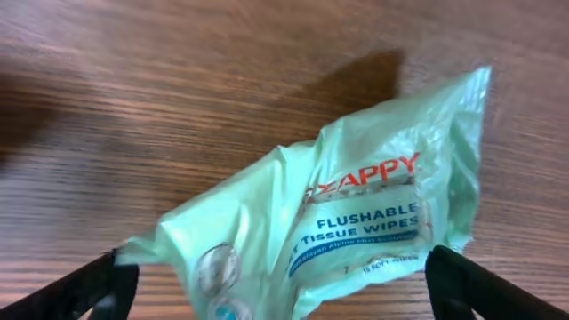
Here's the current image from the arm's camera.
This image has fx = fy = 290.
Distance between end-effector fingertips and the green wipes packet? 0.020 m
